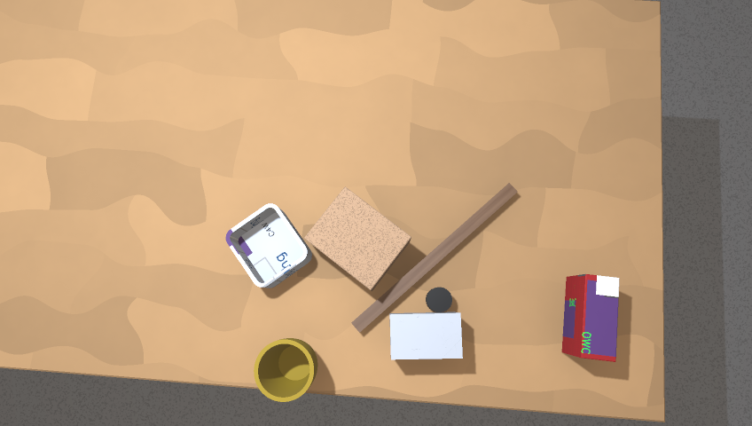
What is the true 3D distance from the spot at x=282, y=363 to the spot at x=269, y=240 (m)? 0.14 metres
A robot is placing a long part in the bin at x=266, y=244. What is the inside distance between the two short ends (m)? 0.07 metres
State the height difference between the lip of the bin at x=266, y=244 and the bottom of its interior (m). 0.03 metres
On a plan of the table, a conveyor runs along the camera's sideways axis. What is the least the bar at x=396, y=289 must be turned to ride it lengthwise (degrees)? 41°
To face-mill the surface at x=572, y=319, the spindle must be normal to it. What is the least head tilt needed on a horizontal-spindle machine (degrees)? 0°
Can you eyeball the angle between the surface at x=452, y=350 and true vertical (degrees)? 90°
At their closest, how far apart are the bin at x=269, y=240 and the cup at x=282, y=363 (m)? 0.06 metres
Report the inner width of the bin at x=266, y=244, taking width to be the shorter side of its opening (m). 0.06 metres
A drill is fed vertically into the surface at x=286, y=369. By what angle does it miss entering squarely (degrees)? 1°
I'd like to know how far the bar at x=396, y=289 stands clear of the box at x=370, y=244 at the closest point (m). 0.01 metres
